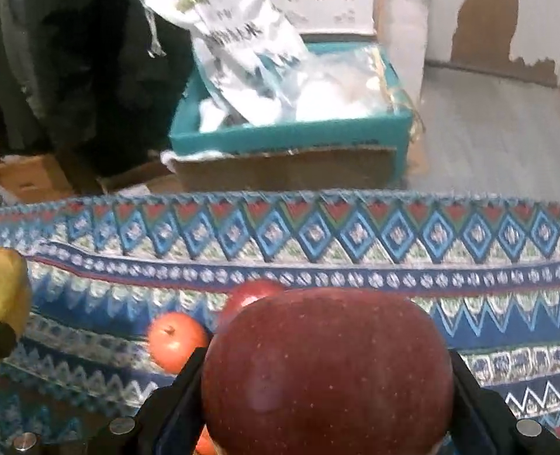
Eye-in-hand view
What distance separates point column 122, row 214 from the camera, in meters? 0.353 meters.
What distance separates point column 439, row 255 from the camera, in meters? 0.284 meters.
What distance separates the teal box at column 290, row 136 from the camera, in meters? 0.489 meters.
What distance separates the pale bag at column 235, row 37 from the camera, in meters? 0.514 meters.
